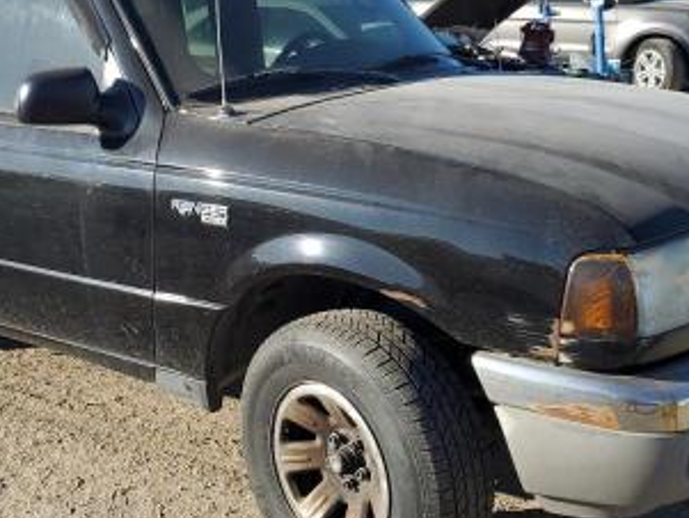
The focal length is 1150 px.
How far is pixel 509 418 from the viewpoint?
9.73 ft

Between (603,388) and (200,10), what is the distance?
2.01 metres

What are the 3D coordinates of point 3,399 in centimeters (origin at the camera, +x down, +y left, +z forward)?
(61, 148, 490)

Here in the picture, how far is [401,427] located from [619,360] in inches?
22.9

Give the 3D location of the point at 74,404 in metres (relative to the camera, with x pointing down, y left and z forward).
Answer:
(0.62, 1.16, 4.84)

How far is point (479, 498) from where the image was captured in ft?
10.2

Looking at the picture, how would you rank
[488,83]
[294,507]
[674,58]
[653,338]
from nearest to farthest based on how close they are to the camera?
[653,338], [294,507], [488,83], [674,58]

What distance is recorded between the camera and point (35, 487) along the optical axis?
4.09 m

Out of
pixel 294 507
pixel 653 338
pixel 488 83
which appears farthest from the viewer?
pixel 488 83

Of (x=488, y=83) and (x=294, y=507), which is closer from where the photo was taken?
(x=294, y=507)

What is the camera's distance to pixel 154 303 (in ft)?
12.1

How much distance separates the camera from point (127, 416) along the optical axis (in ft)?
15.5

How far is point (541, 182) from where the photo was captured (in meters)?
2.99

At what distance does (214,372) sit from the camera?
12.0 ft

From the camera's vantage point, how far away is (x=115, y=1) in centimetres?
386

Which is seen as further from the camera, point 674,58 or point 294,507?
point 674,58

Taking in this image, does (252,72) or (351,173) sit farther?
(252,72)

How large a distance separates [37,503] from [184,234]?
1.18 metres

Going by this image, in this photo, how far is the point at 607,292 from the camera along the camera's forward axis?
111 inches

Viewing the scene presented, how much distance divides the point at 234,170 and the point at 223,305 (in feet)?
1.36

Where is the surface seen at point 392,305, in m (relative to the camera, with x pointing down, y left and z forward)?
(0.13, -0.14, 3.33)

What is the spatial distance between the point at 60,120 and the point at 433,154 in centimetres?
119

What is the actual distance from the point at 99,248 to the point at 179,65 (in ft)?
2.19
